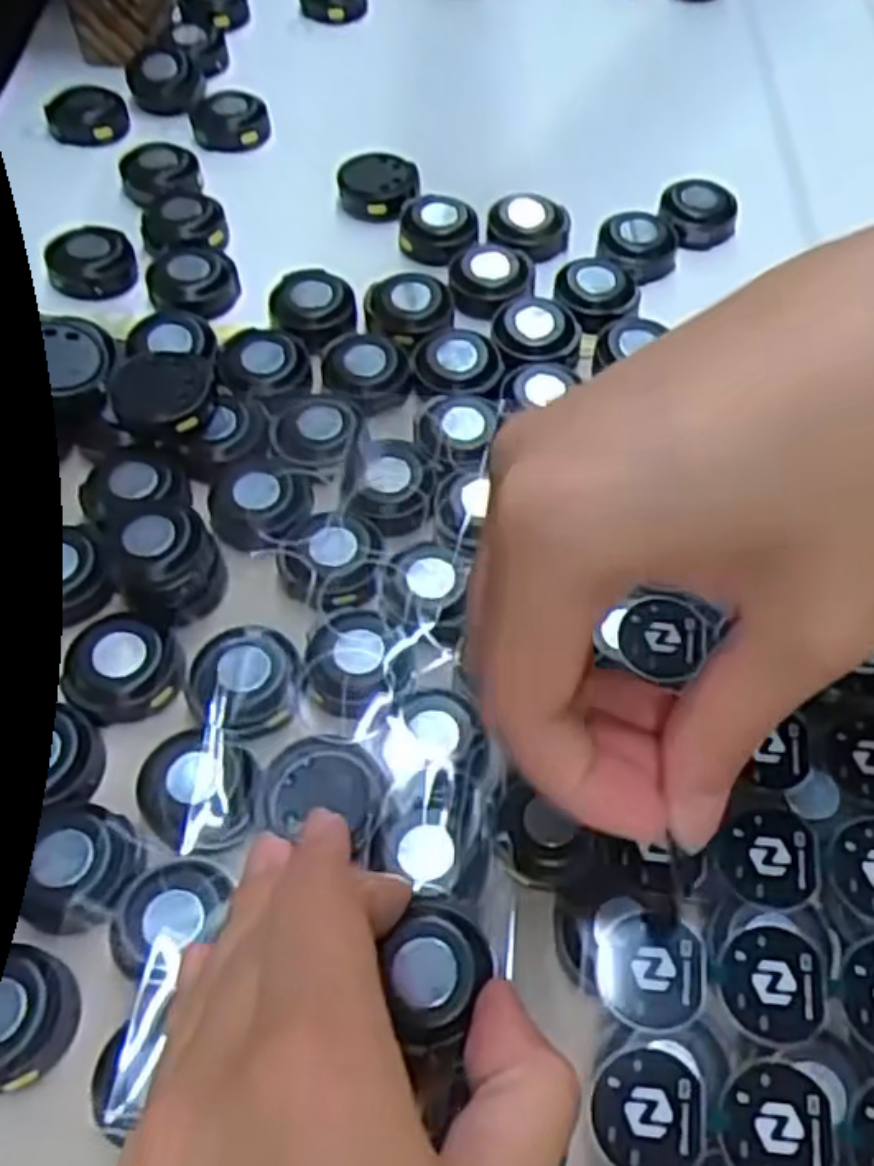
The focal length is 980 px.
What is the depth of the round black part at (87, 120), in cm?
39.6
